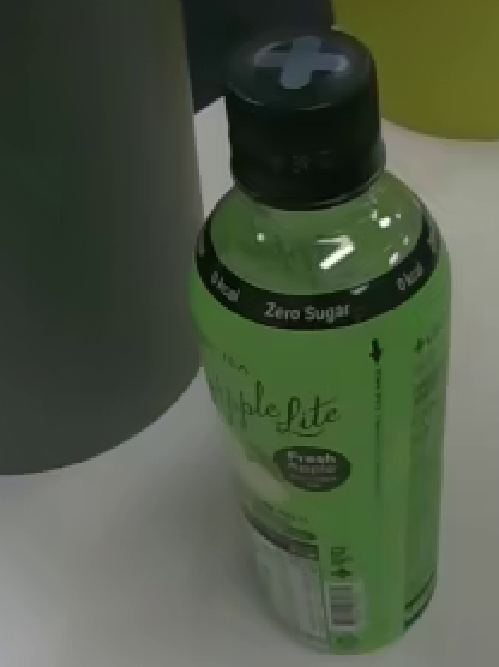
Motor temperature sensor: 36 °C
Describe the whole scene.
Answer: A green drink bottle with a black cap stands on a pale surface. A large, dark gray rounded object is to its left, and part of a yellow-green object shows in the upper right corner. Something dark can also be seen behind the bottle's cap.
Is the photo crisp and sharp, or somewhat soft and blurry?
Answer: Somewhat soft and blurry
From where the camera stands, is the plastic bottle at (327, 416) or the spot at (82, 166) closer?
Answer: Of the spot at (82, 166) and the plastic bottle at (327, 416), the one nearer the lens is the plastic bottle at (327, 416).
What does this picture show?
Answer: It shows a green bottle of zero-sugar, apple-flavored drink on a light surface, with a gray object beside it.
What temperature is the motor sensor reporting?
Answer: 36 °C
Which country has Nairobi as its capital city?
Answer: Kenya
